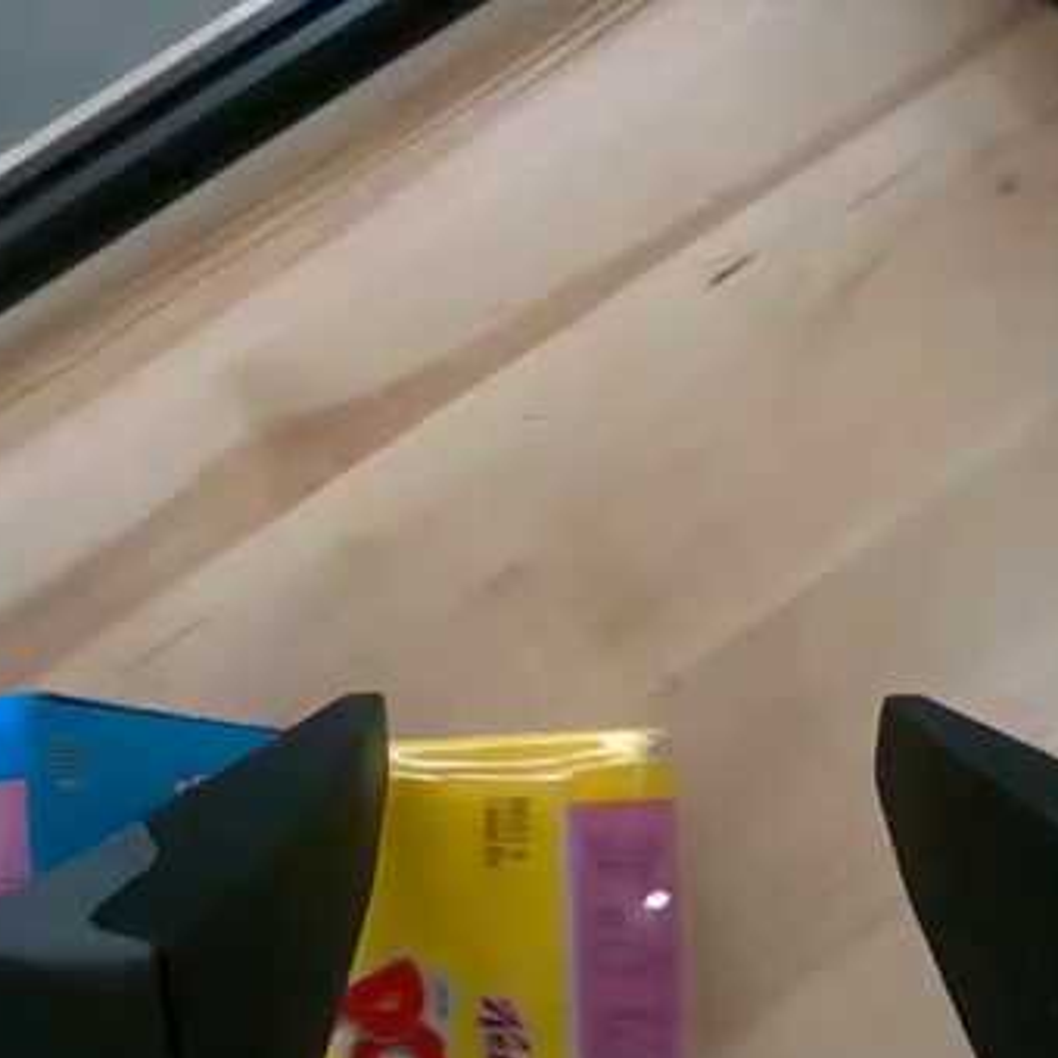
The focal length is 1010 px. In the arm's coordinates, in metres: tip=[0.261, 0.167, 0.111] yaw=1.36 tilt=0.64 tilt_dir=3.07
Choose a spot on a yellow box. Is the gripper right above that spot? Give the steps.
Yellow box: at (521, 922)
Where the gripper would land: (648, 750)
Offset right in the picture ≈ -0.015 m
Offset up in the picture ≈ -0.020 m
Picture right, in the arm's axes = (cos(yaw), sin(yaw)) = (cos(1.36), sin(1.36)) = (0.209, 0.978)
Picture up, in the arm's axes = (-sin(yaw), cos(yaw)) = (-0.978, 0.209)
Move = offset right · picture right + offset up · picture up = -0.015 · (0.209, 0.978) + (-0.020) · (-0.978, 0.209) = (0.016, -0.019) m
Goal = tip + move = (0.261, 0.167) + (0.016, -0.019) = (0.277, 0.148) m
Length of the move = √(0.016² + (-0.019)²) = 0.025 m
Lined up (within 0.02 m)? 0.025 ≥ 0.02, so no
